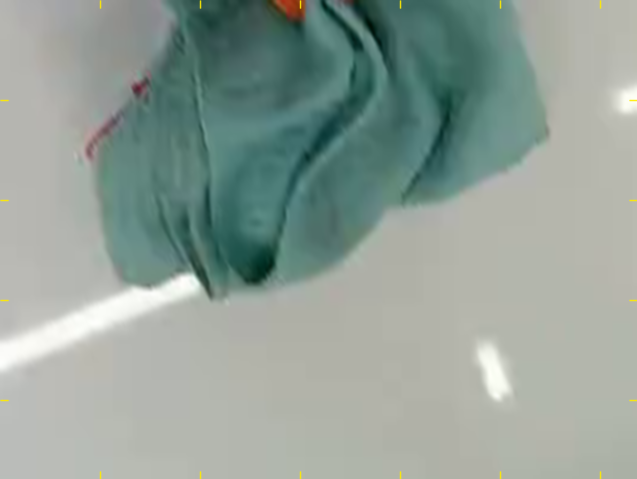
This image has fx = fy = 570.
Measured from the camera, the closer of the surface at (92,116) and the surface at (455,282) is the surface at (92,116).
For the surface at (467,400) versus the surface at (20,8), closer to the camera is the surface at (20,8).
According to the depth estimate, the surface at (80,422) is 0.284m from the camera.
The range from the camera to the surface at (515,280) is 0.277m.
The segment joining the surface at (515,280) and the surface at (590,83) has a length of 0.095m.
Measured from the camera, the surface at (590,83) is 0.237m away.
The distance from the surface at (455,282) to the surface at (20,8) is 0.215m.
